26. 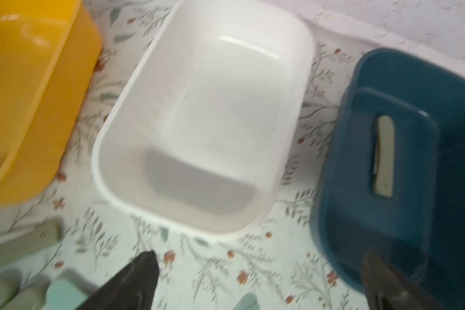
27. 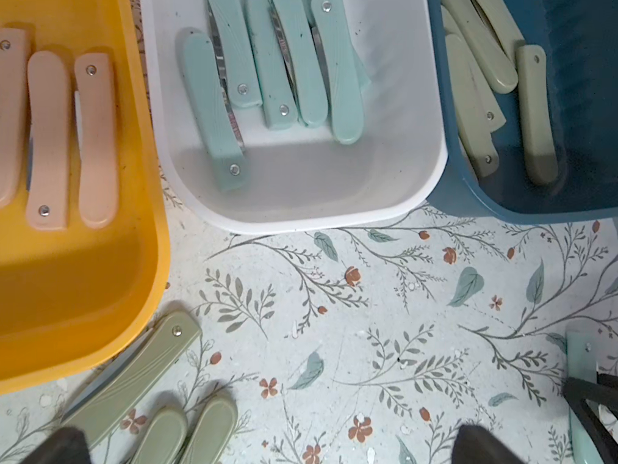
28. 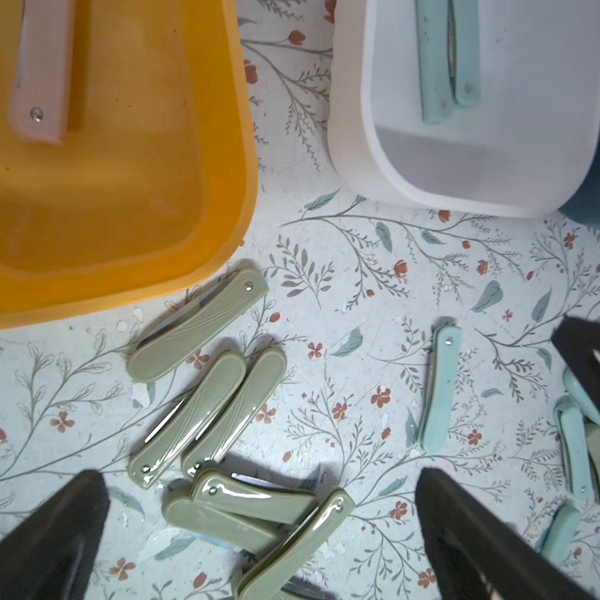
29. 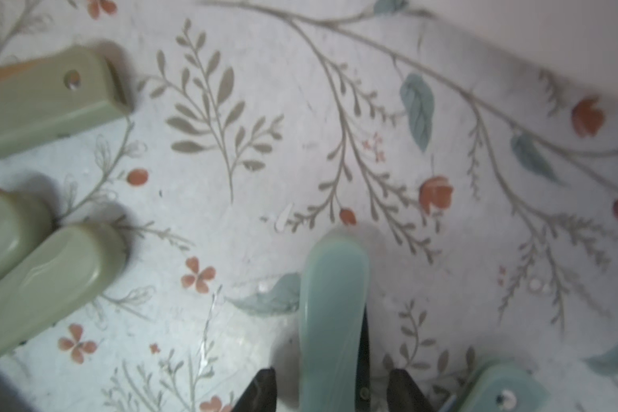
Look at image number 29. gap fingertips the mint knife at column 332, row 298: 32 mm
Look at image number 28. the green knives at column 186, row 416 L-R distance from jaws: Left: 53 mm
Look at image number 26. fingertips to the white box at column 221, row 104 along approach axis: 208 mm
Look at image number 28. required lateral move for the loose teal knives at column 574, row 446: Right
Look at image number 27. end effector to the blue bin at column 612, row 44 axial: 245 mm
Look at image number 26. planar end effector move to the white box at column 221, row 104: Left: 52 mm / up: 4 mm
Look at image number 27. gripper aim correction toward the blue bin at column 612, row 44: Right: 233 mm / up: 60 mm
